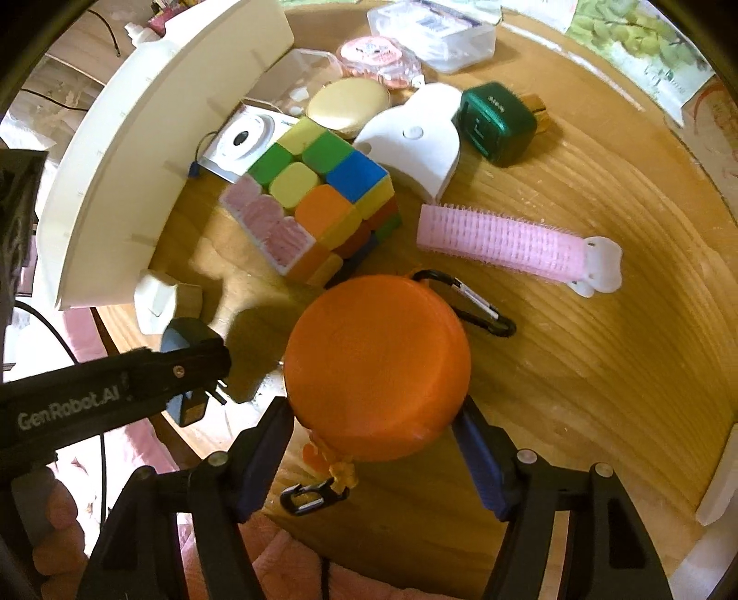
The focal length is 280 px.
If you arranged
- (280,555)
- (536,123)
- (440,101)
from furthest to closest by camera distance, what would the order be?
(280,555) > (440,101) > (536,123)

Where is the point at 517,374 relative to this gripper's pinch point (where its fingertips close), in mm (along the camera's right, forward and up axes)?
(74, 4, 11)

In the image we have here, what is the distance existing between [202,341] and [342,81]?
17.8 centimetres

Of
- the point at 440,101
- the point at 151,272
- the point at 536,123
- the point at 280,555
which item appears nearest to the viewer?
the point at 536,123

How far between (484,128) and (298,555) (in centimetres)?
28.3

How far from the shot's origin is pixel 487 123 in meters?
0.10

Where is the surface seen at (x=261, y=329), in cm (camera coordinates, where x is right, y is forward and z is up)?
(-6.7, 16.0, -0.2)

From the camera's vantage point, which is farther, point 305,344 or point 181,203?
point 181,203

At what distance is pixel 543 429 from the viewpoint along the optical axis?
130 millimetres

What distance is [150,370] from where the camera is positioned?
92 millimetres

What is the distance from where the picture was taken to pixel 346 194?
0.302 ft

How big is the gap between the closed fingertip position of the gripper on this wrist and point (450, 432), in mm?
46

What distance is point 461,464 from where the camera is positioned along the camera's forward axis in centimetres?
13.9

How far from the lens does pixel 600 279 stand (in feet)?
0.32

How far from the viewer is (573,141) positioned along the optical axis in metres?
0.12

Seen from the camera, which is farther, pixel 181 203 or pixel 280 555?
pixel 181 203

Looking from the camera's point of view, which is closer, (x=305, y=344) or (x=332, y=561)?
(x=305, y=344)

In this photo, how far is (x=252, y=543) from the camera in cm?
14.1

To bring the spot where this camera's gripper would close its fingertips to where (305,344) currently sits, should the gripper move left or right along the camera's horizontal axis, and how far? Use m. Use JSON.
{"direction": "left", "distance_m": 0.028}

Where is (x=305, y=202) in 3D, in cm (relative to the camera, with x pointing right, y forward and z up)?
(-2.5, 9.5, 4.5)

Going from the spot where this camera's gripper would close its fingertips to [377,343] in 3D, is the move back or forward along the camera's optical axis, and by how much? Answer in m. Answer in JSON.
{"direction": "back", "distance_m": 0.028}

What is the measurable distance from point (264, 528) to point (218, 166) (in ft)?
0.82

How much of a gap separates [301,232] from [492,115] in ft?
0.34

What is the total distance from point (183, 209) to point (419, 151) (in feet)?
0.59

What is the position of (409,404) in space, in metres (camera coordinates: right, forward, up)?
(0.012, 0.093, -0.026)

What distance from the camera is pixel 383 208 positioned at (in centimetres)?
11.1

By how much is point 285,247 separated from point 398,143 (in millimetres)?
82
